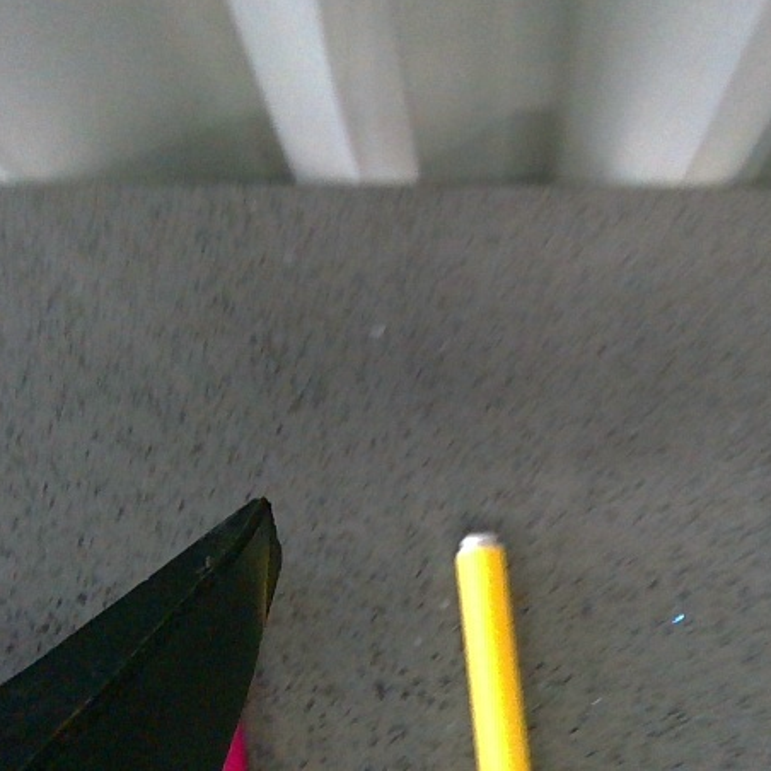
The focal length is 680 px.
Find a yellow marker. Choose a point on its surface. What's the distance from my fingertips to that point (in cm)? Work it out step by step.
Where the fingertips would meet: at (541, 522), depth ~ 10.0 cm
Yellow marker: at (500, 741), depth ~ 20.9 cm
Forward = object depth - fingertip depth = 20.9 - 10.0 = 10.9 cm
Right of the fingertips ~ -0.4 cm
Down from the fingertips ~ 9.3 cm
Distance = sqrt(forward**2 + right**2 + down**2) = sqrt(10.9**2 + (-0.4)**2 + 9.3**2) = 14.3 cm
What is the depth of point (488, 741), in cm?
21.0
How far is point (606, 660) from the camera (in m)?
0.229
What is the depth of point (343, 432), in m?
0.265
